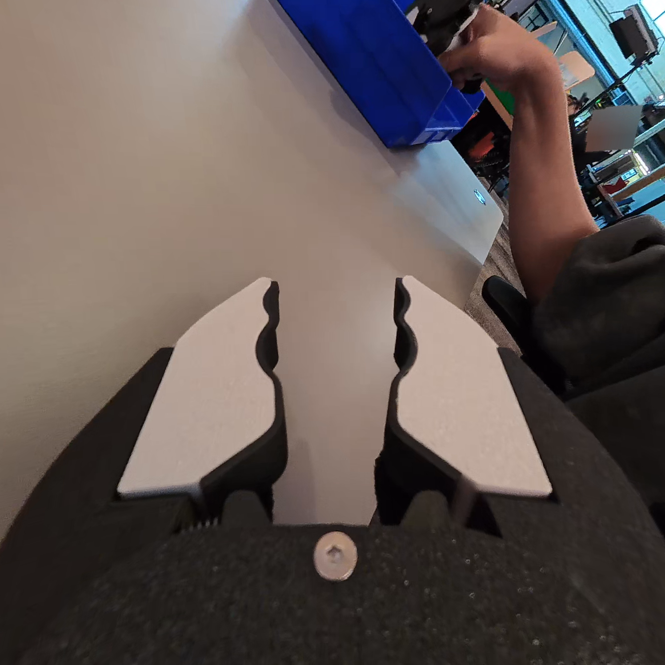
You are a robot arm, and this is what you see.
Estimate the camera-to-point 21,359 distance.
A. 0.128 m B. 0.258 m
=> A.
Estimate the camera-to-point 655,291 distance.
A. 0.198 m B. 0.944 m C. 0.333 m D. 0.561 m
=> C.
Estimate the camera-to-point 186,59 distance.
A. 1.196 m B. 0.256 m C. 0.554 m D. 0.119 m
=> B.
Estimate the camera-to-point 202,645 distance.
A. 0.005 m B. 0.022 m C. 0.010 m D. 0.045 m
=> D.
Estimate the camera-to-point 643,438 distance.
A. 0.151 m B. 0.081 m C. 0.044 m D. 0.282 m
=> D.
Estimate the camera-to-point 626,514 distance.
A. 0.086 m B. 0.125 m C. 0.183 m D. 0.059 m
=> D.
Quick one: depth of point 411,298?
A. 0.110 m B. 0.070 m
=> A.
